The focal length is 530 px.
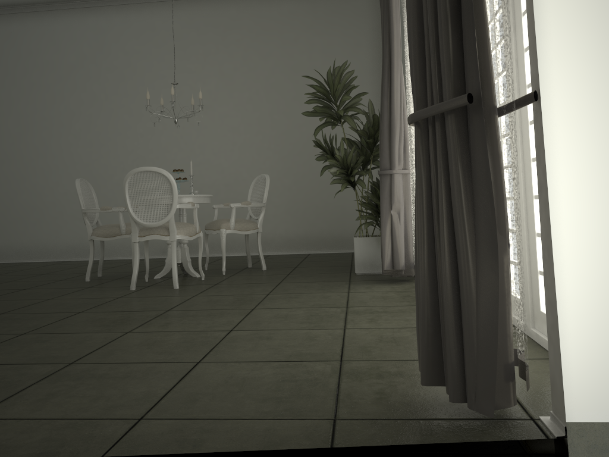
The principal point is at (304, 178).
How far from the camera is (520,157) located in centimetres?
250

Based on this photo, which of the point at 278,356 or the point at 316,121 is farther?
the point at 316,121

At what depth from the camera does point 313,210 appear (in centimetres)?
764

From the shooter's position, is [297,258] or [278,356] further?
[297,258]

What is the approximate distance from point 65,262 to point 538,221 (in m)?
7.16

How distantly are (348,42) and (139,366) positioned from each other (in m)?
6.30

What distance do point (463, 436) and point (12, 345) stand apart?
2.33 metres

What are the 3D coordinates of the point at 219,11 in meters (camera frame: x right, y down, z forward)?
(-1.28, -2.54, 7.94)

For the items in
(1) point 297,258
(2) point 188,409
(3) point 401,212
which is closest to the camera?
(2) point 188,409

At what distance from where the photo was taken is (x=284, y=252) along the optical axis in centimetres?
764

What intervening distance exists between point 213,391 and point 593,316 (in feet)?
4.20

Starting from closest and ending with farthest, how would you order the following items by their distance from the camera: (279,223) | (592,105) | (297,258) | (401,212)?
(592,105)
(401,212)
(297,258)
(279,223)

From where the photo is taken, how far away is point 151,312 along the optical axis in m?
3.48

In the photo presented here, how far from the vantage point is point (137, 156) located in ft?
26.1

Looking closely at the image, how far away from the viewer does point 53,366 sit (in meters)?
2.30

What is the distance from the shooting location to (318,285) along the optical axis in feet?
14.4

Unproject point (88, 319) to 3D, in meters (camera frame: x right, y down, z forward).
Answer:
(-1.37, 0.89, 3.32)

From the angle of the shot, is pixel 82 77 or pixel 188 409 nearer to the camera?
pixel 188 409

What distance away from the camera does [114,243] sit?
7.92 meters

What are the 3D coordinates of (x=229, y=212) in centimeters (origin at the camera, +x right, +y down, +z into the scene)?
(-110, 50, 776)

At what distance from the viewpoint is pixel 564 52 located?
1.58 meters

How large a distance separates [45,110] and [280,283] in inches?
219

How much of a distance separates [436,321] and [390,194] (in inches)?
108
